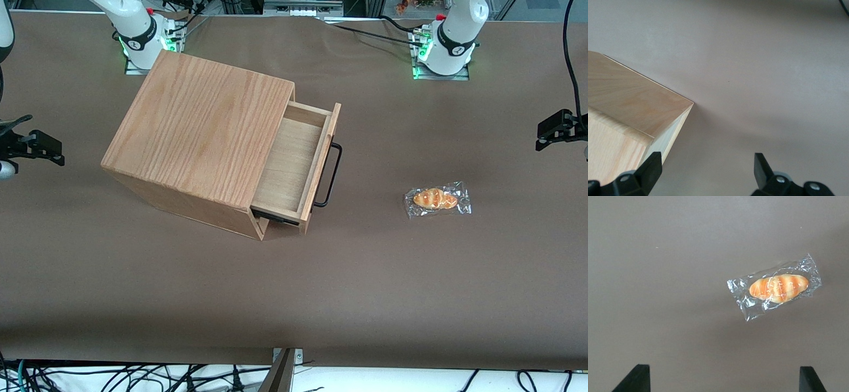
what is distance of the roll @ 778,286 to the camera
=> Approx. 56.9 centimetres
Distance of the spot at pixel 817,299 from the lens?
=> Approx. 58.8 centimetres
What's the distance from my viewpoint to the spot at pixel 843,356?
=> Approx. 61.0 centimetres
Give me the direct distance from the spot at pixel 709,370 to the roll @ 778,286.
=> Approx. 27.6 centimetres
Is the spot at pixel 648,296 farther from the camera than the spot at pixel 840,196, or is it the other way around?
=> The spot at pixel 648,296
